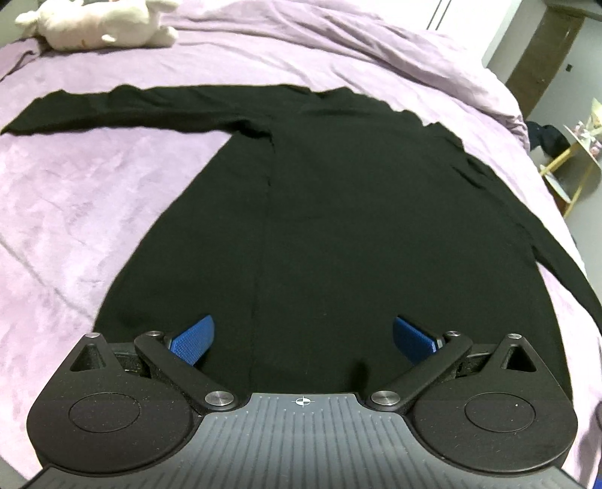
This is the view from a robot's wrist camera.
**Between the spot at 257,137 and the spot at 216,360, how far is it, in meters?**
Roughly 0.225 m.

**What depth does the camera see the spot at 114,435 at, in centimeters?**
It's roughly 4.0 cm from the lens.

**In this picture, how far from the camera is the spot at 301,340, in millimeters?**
Roughly 163 mm from the viewpoint.

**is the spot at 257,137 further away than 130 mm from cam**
yep

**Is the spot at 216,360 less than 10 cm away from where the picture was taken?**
nope

